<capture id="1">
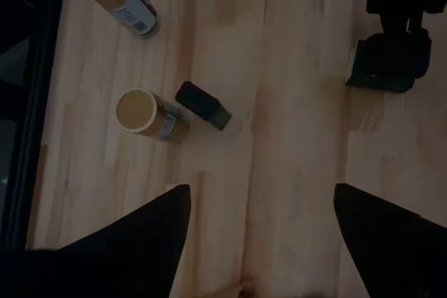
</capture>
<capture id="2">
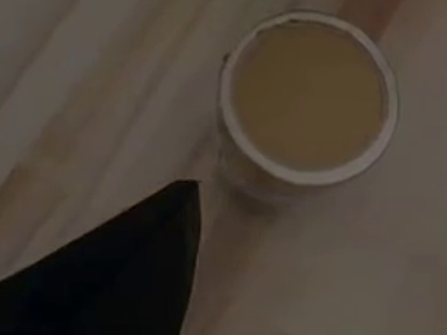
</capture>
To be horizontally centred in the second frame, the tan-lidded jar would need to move left.
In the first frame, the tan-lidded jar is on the left.
